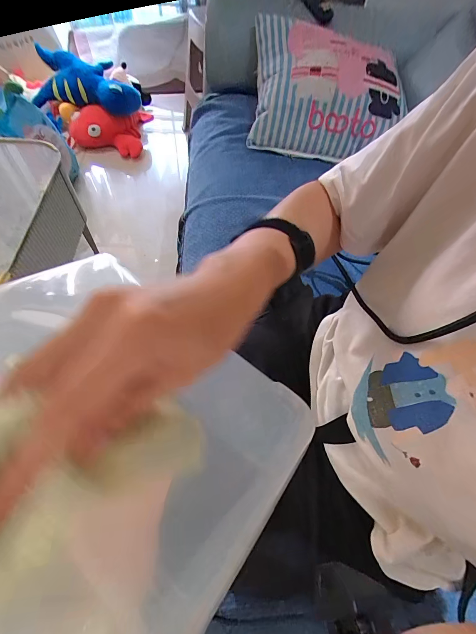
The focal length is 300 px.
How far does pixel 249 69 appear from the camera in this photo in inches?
46.21

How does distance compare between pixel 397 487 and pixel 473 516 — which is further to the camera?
pixel 397 487

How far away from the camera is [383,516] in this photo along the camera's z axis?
1.050 ft

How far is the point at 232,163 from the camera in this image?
69.0 cm

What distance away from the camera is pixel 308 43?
2.229 ft

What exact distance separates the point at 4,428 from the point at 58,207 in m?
0.979

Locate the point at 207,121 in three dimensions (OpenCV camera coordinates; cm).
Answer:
(-8.2, -53.1, 82.3)

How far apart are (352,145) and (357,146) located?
0.011 meters

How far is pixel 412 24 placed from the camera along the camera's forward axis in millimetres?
715

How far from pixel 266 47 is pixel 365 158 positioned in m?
0.741

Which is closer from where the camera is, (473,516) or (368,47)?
(473,516)

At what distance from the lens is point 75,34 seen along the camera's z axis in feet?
5.436

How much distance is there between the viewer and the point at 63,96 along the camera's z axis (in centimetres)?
131.8

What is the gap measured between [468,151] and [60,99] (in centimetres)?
168.4

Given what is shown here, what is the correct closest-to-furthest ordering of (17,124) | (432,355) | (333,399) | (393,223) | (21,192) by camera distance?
(432,355) → (393,223) → (333,399) → (21,192) → (17,124)

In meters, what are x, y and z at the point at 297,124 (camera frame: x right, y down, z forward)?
(0.133, -0.433, 0.682)

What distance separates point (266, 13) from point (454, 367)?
0.925 m

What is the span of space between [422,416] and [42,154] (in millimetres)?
1009

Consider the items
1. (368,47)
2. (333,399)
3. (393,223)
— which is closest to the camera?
(393,223)

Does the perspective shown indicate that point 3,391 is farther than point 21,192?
No

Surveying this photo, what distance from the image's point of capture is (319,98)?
0.656m

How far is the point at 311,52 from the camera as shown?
66.9 cm

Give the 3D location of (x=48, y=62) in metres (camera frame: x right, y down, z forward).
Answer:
(-0.815, -1.095, 1.304)
